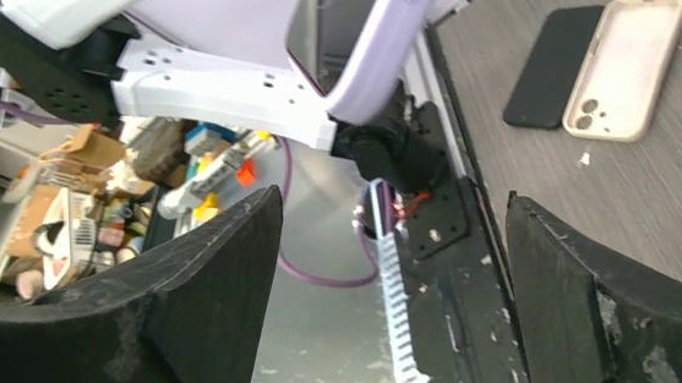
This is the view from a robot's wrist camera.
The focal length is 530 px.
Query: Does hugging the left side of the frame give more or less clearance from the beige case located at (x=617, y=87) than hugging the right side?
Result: more
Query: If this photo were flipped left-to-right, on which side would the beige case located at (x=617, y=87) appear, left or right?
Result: left
